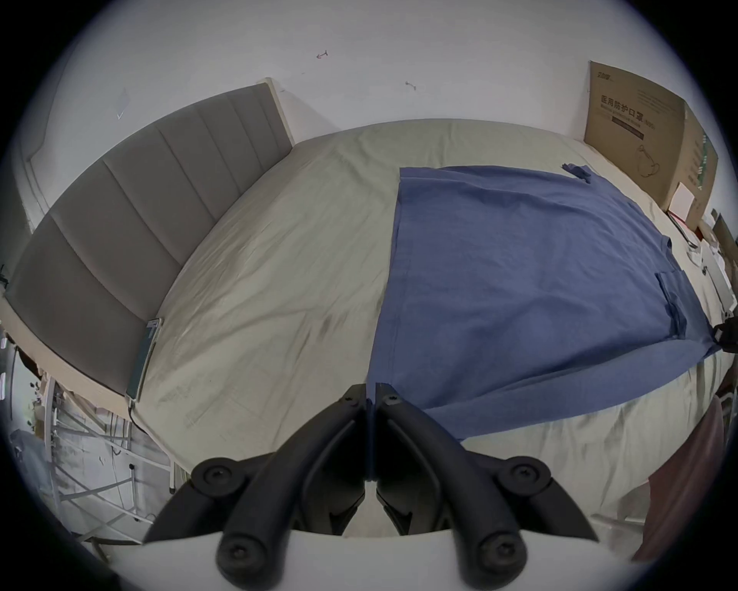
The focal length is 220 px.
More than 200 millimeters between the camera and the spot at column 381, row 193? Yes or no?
Yes.
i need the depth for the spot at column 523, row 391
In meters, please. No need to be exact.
About 0.13 meters.
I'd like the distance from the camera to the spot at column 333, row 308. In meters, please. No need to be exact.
About 0.23 meters.
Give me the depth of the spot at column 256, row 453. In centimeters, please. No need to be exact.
About 15 centimeters.
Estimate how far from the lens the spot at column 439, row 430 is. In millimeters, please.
About 65 millimeters.
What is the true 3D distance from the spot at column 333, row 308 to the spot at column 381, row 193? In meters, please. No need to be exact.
About 0.24 meters.
